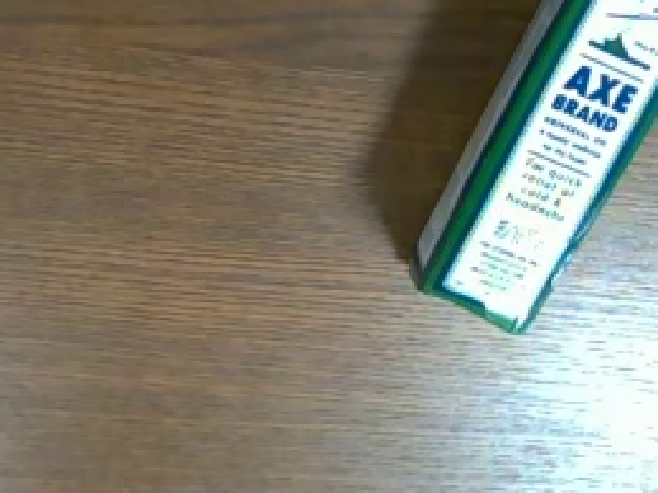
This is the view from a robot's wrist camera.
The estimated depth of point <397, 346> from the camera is 24 centimetres.
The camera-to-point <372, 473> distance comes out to 26 centimetres.
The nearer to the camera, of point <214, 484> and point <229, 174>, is point <229, 174>.
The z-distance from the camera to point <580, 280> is 24 centimetres.
